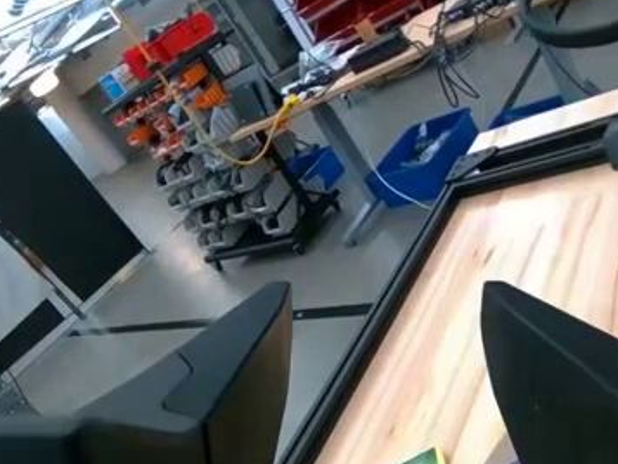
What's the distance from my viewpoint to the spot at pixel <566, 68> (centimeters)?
202.6 centimeters
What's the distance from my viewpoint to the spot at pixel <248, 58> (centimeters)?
297.4 centimeters
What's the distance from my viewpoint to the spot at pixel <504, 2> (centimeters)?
177.0 centimeters
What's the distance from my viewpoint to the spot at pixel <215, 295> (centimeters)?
346.5 centimeters
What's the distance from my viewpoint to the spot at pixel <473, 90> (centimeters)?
340.7 centimeters
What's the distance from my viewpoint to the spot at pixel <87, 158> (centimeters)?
512.0 centimeters
